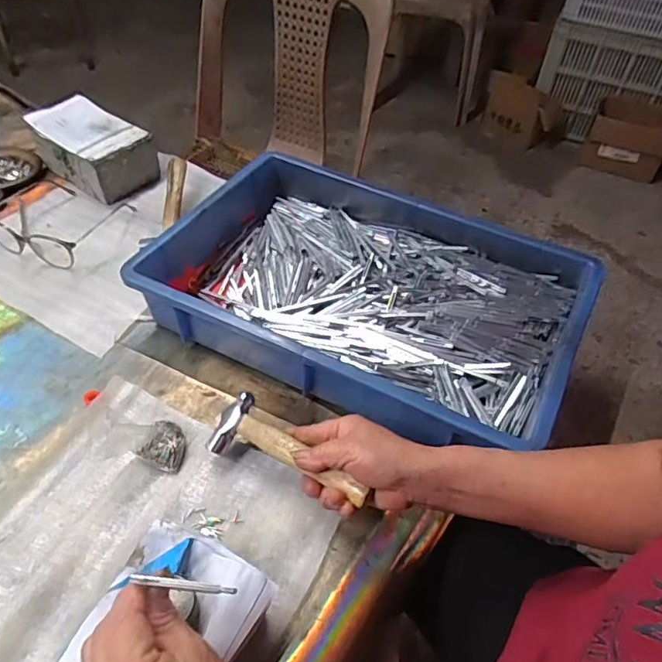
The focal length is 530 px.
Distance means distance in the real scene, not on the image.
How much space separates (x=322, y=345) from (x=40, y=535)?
11.75 inches

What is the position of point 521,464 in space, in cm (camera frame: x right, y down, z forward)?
(13.8, 9.8, 37.4)

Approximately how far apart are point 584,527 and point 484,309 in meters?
0.255

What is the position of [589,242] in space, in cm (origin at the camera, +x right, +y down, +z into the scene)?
(69.8, -22.9, 147.0)

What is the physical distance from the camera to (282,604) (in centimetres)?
38.3

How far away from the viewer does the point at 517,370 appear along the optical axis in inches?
19.85

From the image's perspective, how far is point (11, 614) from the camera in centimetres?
35.5

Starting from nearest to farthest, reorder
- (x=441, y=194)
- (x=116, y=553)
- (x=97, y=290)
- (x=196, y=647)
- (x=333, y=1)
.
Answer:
(x=196, y=647) → (x=116, y=553) → (x=97, y=290) → (x=333, y=1) → (x=441, y=194)

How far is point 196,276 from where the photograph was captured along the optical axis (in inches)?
24.69

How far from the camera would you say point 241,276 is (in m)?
0.628

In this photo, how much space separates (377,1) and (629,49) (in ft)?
3.388

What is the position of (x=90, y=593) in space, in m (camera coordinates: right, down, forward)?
(-0.182, 0.199, 0.375)

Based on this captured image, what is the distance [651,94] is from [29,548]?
183.5 centimetres

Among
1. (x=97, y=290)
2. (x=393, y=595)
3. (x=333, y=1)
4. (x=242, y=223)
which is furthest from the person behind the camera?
(x=333, y=1)

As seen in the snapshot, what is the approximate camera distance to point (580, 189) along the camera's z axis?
1632 millimetres

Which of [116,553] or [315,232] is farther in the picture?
[315,232]

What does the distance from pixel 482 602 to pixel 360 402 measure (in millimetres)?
243

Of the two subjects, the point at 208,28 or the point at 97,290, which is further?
the point at 208,28

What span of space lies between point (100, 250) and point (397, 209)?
1.189 ft

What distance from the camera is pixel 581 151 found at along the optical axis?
5.569 ft

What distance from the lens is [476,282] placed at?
57.9 centimetres

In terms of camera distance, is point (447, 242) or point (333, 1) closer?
point (447, 242)

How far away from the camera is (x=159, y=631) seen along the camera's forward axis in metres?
0.269
